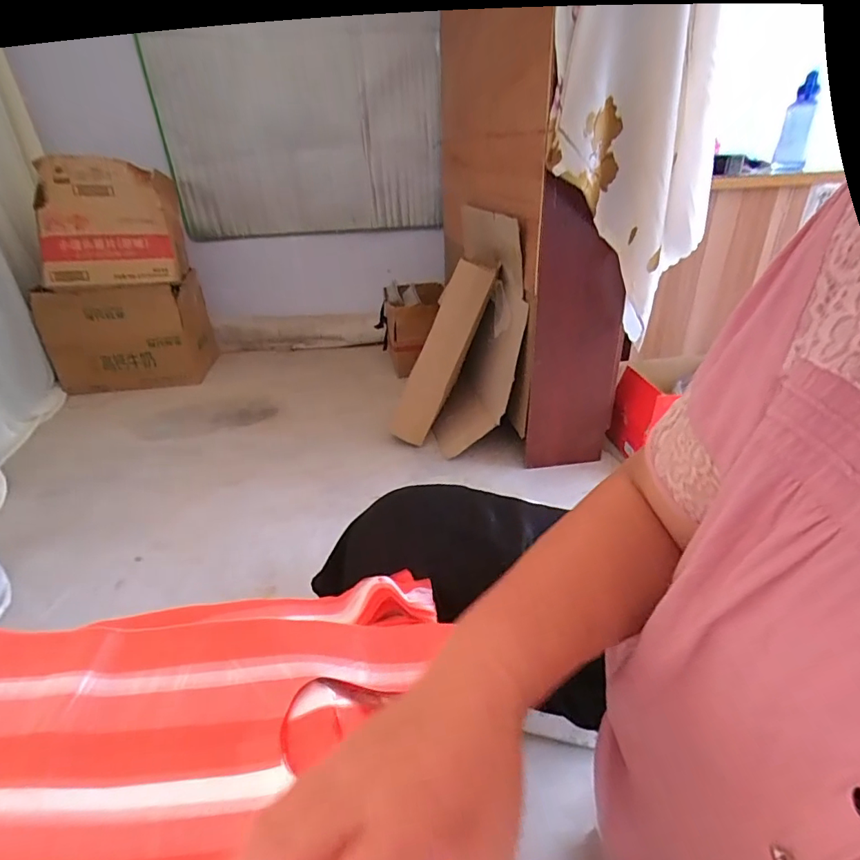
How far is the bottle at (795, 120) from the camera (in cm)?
136.0
